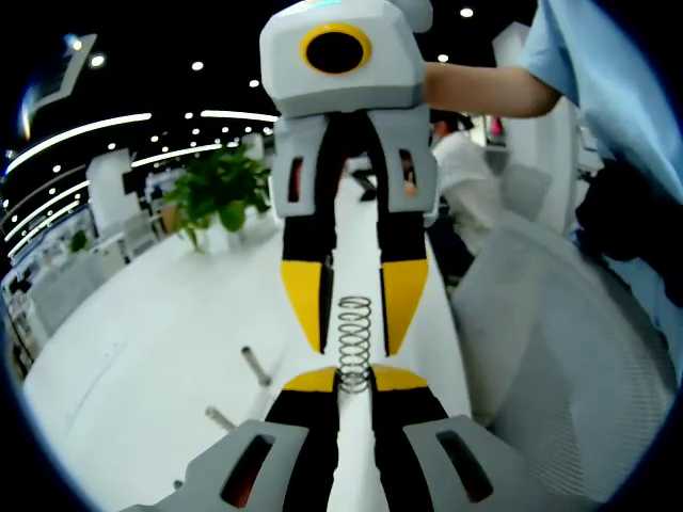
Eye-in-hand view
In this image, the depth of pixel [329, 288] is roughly 11.0 centimeters.
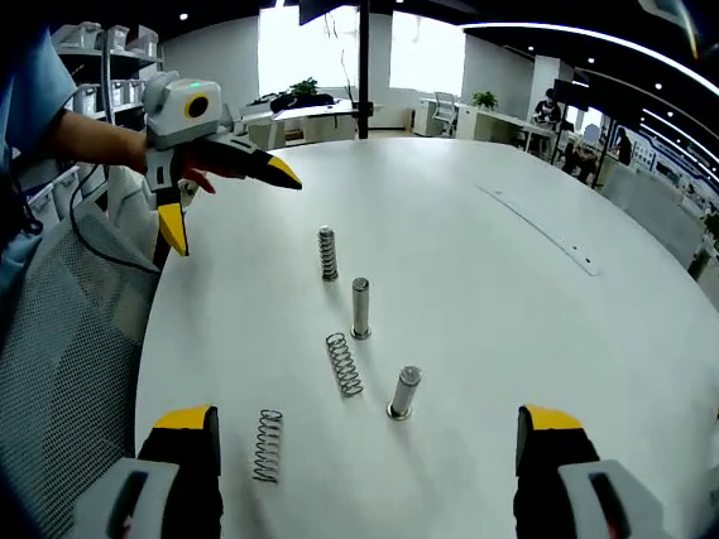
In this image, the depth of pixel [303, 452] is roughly 14.3 centimeters.
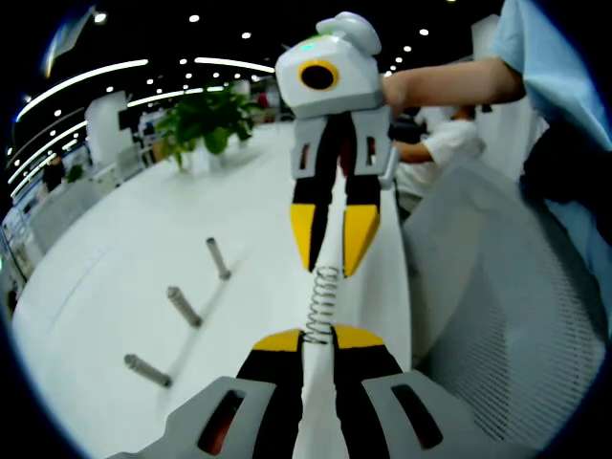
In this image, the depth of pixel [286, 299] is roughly 21.1 centimeters.
